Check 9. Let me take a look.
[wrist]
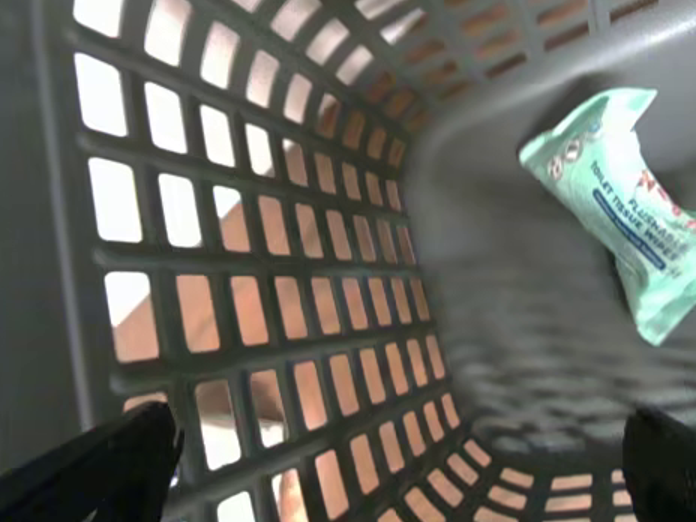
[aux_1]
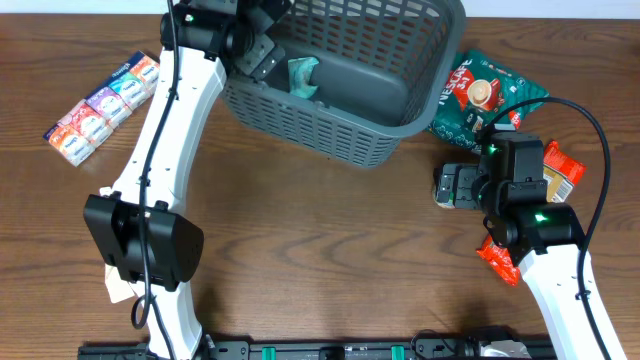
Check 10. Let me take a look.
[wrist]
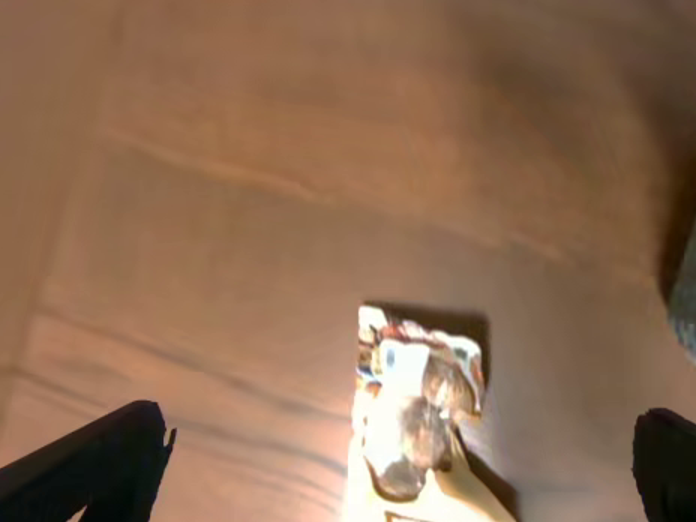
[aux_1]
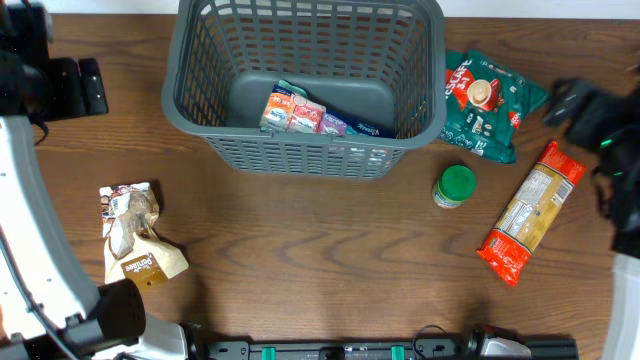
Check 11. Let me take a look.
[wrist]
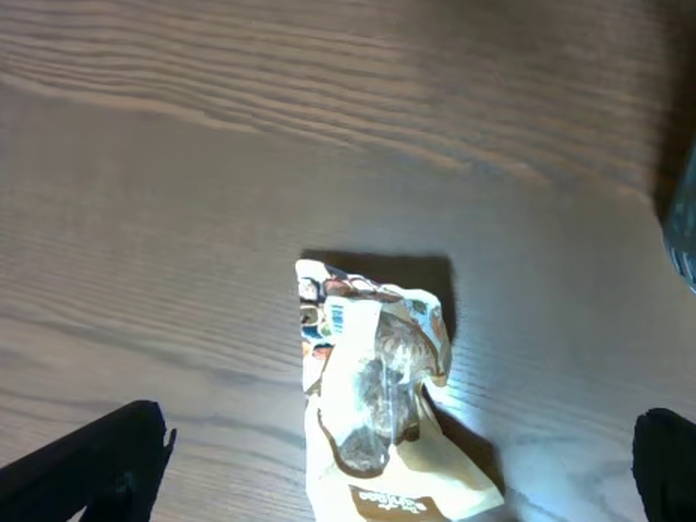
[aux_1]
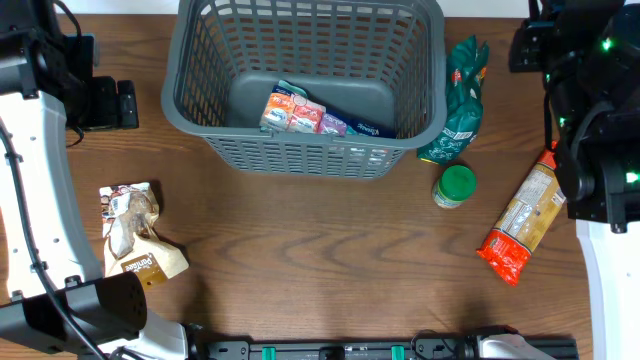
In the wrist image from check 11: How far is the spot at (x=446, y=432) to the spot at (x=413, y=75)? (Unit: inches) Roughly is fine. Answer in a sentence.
In the real scene, the spot at (x=446, y=432) and the spot at (x=413, y=75) are separated by 11 in, point to point.
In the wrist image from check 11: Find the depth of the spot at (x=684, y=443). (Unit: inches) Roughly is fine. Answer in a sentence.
The distance from the camera to the spot at (x=684, y=443) is 3 in.
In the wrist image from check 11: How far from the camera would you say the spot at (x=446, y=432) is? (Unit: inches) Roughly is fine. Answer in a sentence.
The spot at (x=446, y=432) appears at a camera distance of 15 in.
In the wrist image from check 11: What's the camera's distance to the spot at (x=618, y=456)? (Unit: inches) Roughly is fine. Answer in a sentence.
Relative to the camera, the spot at (x=618, y=456) sits at a depth of 14 in.
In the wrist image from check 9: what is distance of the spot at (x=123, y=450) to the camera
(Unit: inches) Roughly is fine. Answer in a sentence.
The z-distance from the camera to the spot at (x=123, y=450) is 3 in.
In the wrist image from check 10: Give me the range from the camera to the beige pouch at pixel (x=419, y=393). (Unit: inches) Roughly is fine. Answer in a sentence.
The z-distance from the camera to the beige pouch at pixel (x=419, y=393) is 16 in.
